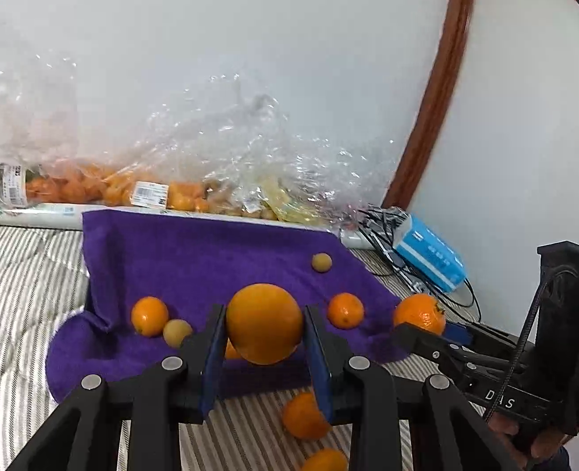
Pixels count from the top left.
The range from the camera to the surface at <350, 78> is 515 mm.
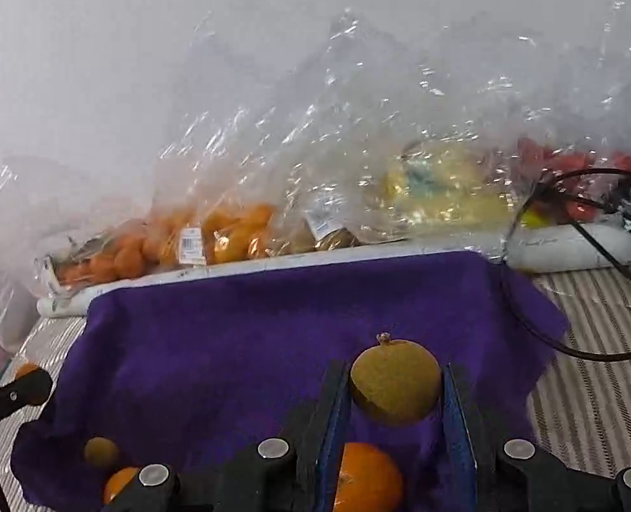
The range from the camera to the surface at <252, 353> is 276 mm.
